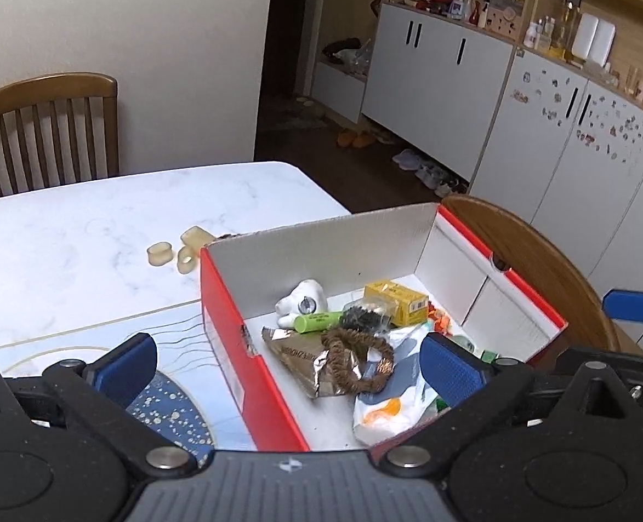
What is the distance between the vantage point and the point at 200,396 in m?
0.34

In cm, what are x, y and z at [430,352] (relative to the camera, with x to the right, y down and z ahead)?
(3.7, 3.1, 13.4)

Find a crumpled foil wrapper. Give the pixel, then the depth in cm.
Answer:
[299, 358], 35.5 cm

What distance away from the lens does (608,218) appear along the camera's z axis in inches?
58.42

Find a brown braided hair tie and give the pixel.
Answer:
[356,361]

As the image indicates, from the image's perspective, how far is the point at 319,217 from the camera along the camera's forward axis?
59.6 centimetres

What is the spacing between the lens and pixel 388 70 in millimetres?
2348

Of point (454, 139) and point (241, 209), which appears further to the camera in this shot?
point (454, 139)

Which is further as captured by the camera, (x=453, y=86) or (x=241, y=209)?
(x=453, y=86)

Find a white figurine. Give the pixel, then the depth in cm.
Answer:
(301, 300), 40.9 cm

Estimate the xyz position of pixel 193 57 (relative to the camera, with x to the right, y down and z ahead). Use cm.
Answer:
(-39.6, -63.8, 113.5)

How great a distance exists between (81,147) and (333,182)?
143.6 cm

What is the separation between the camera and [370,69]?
2480 mm

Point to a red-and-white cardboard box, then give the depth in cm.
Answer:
(233, 355), 31.5 cm

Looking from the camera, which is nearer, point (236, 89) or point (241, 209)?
point (241, 209)

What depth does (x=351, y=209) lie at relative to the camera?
205.3cm

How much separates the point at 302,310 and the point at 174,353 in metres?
0.13

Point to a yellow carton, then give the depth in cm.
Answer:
(394,300), 40.7 cm

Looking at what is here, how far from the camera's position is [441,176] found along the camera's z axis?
91.69 inches

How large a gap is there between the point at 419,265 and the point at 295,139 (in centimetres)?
225.7

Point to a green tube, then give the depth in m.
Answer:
[318, 322], 0.388 m

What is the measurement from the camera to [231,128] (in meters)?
1.38

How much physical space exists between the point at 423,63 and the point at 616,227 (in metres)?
1.38
